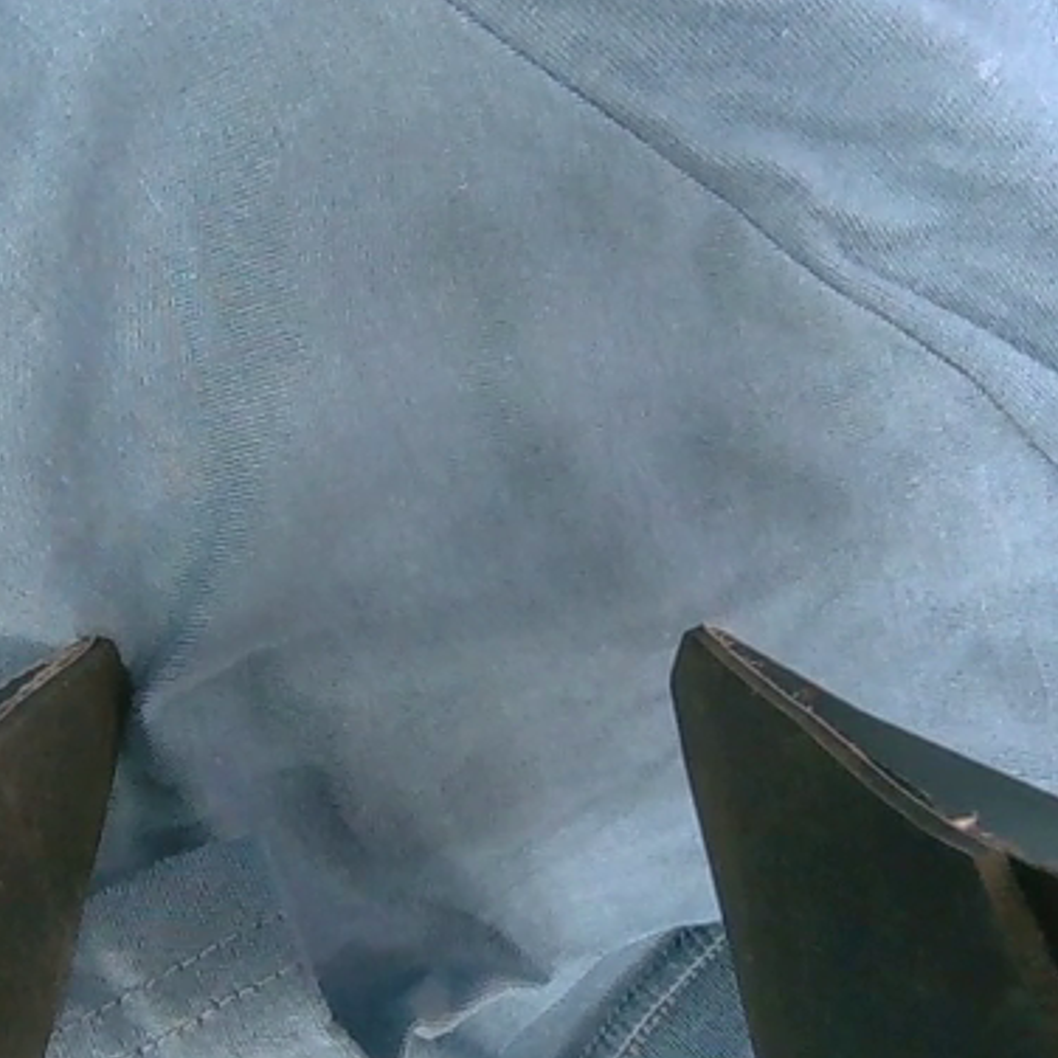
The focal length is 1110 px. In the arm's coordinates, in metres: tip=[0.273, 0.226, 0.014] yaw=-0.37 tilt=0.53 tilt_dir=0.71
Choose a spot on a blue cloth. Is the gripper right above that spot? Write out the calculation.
Blue cloth: pixel (372, 271)
Going straight down, the gripper lands at: (386, 653)
Gap right in the image: about -0.001 m
Gap up in the image: about 0.052 m
Image right, in the arm's axes = (cos(yaw), sin(yaw)) = (cos(-0.37), sin(-0.37)) = (0.932, -0.362)
Image up, in the arm's axes = (-sin(yaw), cos(yaw)) = (0.362, 0.932)
Move = gap right * image right + gap up * image up = -0.001 * (0.932, -0.362) + 0.052 * (0.362, 0.932) = (0.018, 0.049) m
Target = tip + move = (0.273, 0.226) + (0.018, 0.049) = (0.291, 0.275) m
Length of the move = sqrt(0.018^2 + 0.049^2) = 0.052 m
Lined up (within 0.02 m)? 0.052 >= 0.02, so no
